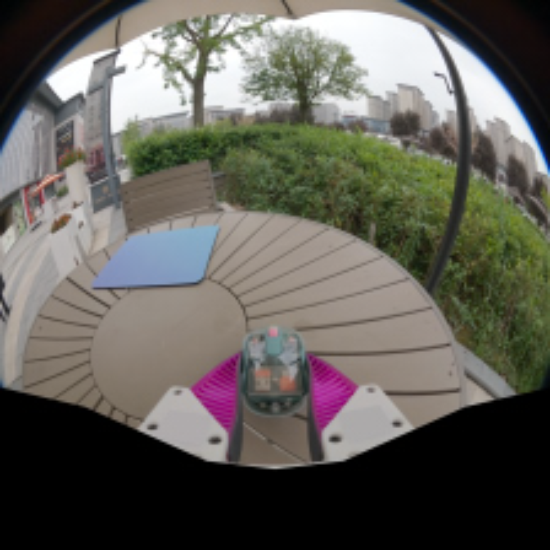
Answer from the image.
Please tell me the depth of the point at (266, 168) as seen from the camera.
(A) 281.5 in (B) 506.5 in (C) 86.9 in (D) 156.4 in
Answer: (C)
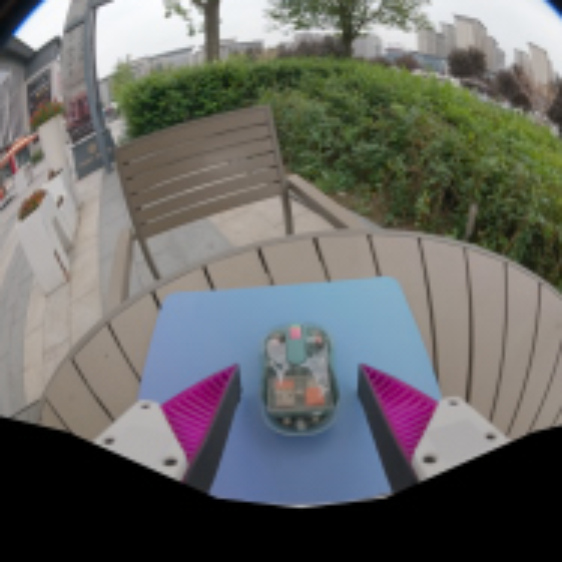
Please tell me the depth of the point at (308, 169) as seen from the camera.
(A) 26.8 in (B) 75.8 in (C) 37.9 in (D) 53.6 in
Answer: (B)
